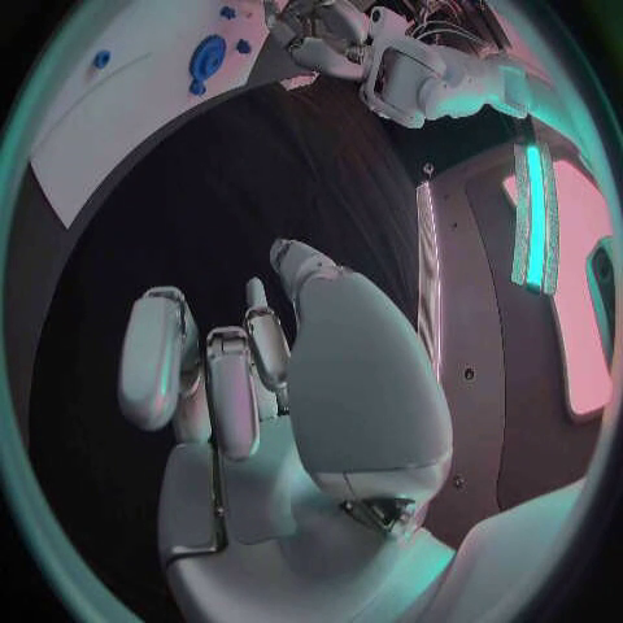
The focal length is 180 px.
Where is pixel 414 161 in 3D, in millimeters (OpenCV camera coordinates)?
(1566, -1736, 1900)

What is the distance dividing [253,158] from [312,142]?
1.434ft

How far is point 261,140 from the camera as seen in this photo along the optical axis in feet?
2.051

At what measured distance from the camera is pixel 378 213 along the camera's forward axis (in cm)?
109.2

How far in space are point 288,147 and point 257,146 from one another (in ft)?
0.576

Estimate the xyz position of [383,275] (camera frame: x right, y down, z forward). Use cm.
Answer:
(45.6, -16.6, 97.5)

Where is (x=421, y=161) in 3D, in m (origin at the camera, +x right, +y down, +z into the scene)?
(1.651, -1.726, 1.853)

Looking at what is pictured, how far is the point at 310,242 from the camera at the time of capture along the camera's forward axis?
0.692m

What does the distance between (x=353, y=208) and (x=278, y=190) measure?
481mm

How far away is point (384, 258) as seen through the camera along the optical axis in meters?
1.024

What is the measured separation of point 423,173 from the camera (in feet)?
6.329

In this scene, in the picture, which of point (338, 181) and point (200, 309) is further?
point (338, 181)

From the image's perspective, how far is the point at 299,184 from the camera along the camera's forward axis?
2.328 feet

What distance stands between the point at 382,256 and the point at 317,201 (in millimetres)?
507

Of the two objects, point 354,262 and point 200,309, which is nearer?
point 200,309

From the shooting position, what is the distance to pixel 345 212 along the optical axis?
868 mm

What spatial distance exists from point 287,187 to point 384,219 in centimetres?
80.3

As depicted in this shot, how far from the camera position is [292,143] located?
2.409ft

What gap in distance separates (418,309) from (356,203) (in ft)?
2.738

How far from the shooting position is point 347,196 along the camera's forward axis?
90.4 cm

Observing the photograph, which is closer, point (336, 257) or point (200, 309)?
point (200, 309)
